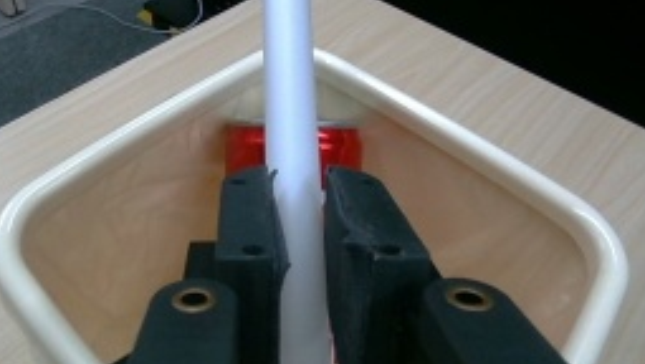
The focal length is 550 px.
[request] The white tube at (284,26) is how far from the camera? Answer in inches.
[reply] 5.1
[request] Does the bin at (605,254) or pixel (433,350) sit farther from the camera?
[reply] bin at (605,254)
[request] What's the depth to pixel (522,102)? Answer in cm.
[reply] 47.5
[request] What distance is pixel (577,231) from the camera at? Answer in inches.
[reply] 7.7
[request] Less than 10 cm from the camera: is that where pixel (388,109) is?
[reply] No
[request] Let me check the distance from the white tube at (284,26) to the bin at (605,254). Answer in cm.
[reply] 12.9
